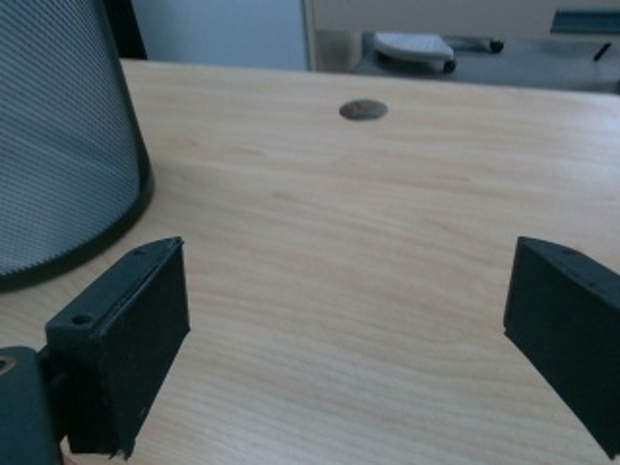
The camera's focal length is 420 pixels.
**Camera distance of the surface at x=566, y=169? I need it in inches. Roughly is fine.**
13 in.

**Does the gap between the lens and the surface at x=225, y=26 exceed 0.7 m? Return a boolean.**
True

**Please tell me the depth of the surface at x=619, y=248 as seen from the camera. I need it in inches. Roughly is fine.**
11 in.

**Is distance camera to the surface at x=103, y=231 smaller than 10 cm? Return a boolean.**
False

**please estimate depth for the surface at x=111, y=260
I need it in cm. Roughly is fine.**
30 cm.

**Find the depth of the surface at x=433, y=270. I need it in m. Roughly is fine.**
0.27 m.

